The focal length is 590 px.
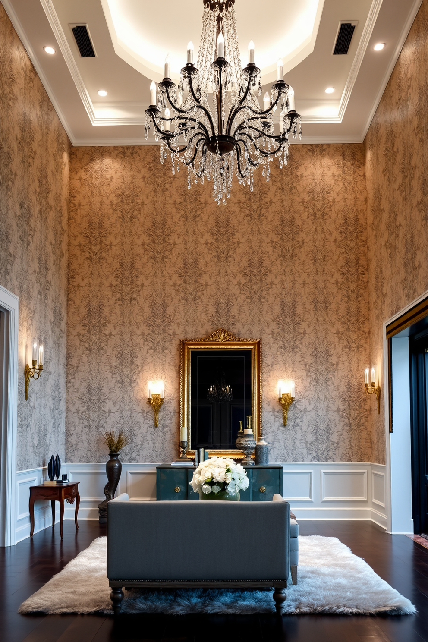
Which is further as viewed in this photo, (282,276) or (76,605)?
(282,276)

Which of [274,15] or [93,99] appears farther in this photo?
[93,99]

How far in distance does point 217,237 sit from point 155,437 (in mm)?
2976

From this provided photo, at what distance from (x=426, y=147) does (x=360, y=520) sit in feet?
16.2

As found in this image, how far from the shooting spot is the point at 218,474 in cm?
431

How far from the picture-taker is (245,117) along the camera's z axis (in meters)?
5.47

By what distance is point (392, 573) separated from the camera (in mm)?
4926

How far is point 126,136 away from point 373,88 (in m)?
3.54

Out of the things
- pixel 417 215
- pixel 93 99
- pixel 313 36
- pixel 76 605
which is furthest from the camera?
pixel 93 99

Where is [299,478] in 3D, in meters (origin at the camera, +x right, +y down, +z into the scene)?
(1.17, 2.15, 8.04)

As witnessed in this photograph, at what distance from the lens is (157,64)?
25.7 ft

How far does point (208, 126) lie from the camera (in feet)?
25.5

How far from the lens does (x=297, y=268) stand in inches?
332

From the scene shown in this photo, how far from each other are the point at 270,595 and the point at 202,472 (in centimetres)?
98

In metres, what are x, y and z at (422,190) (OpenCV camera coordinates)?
(2.00, -1.25, 5.64)

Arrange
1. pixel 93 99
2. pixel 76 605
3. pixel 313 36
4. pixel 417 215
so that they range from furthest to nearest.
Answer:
pixel 93 99
pixel 313 36
pixel 417 215
pixel 76 605

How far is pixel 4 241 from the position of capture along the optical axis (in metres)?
5.96

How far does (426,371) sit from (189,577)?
4.30 meters

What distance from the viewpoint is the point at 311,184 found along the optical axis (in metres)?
8.62

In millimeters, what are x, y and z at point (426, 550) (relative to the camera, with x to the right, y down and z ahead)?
(2136, 2310, 5918)

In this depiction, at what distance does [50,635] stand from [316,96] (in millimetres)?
7213

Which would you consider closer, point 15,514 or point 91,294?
point 15,514

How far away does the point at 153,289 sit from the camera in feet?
27.7
